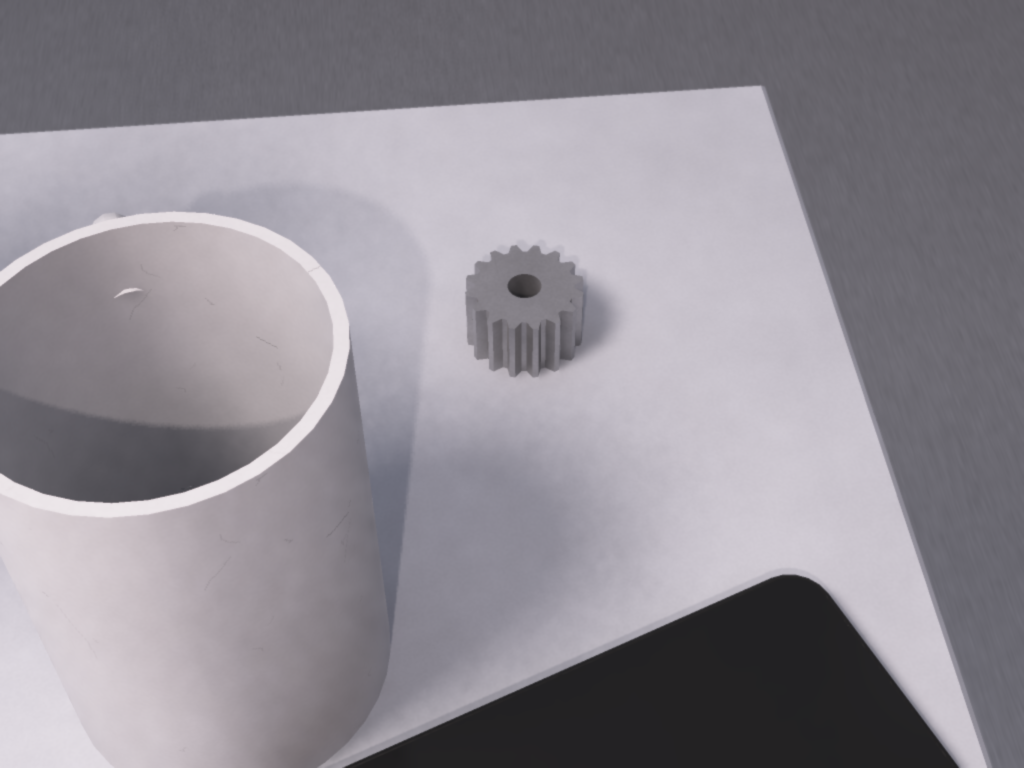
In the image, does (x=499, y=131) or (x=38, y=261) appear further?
(x=499, y=131)

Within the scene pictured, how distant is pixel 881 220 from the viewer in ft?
4.948

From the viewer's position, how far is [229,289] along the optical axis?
310 millimetres

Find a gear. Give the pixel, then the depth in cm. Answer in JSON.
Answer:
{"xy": [524, 310], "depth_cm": 40.3}

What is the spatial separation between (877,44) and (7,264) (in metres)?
1.436

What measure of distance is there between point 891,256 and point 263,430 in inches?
48.02

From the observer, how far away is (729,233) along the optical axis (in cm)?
45.2

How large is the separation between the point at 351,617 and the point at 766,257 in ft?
0.643

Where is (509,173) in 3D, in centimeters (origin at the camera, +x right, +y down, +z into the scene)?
(-0.1, -6.8, 47.2)

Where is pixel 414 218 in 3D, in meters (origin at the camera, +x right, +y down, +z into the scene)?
(-0.031, -0.052, 0.458)

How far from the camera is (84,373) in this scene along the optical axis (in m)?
0.317

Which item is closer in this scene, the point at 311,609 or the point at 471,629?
the point at 311,609

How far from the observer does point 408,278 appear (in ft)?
1.445

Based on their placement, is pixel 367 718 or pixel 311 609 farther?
pixel 367 718

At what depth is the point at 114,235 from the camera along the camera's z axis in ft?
0.974

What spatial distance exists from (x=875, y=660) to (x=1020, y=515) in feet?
3.229

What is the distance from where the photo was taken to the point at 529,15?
68.90 inches

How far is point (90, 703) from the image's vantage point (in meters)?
0.310
